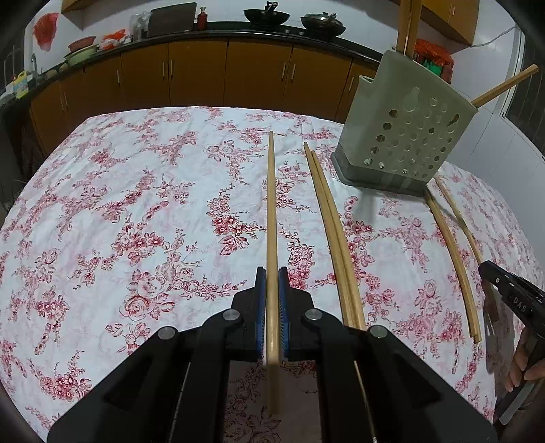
How far back from the lens is pixel (414, 225) (cm)? -> about 18.7 centimetres
Which is the more distant of pixel (396, 223) and pixel (402, 291)? -> pixel (396, 223)
farther from camera: pixel (259, 195) or pixel (189, 147)? -> pixel (189, 147)
I'd like to know the distance between pixel (402, 291) and pixel (189, 147). Report lengths in cm. -> about 24.9 centimetres
Estimate depth: pixel (109, 154). Report lengths in cm. -> about 18.8 centimetres
Could you estimate how far pixel (367, 159) is from the camera (cm)? -> about 18.8 centimetres
dist pixel (109, 154) to pixel (396, 223) (cm)? -> about 33.2 centimetres
Please give distance of pixel (367, 159) from pixel (259, 195). Report lengths in cm. -> about 11.3 centimetres
